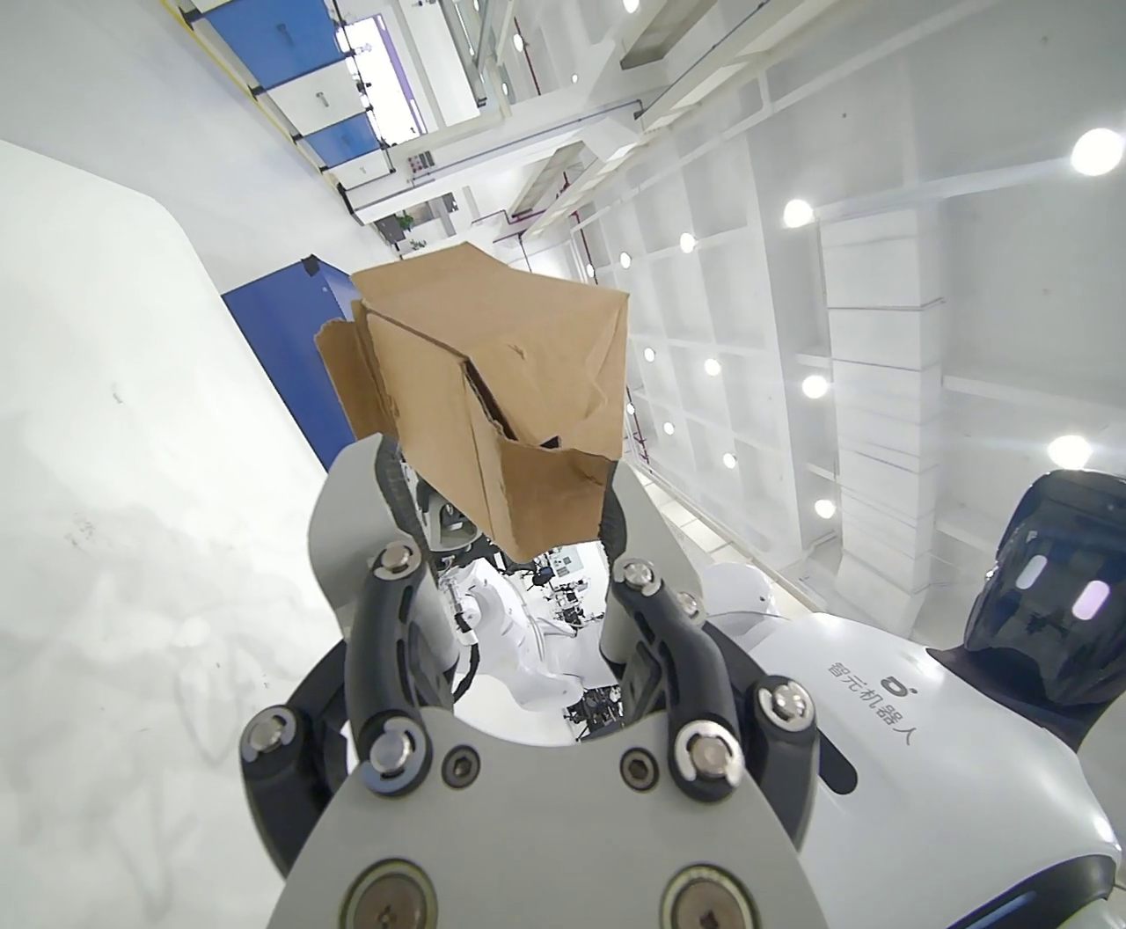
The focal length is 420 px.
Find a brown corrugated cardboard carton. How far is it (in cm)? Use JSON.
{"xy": [494, 372], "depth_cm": 13.1}
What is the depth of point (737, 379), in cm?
482.0
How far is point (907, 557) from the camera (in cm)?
349.5
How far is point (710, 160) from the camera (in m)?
3.986
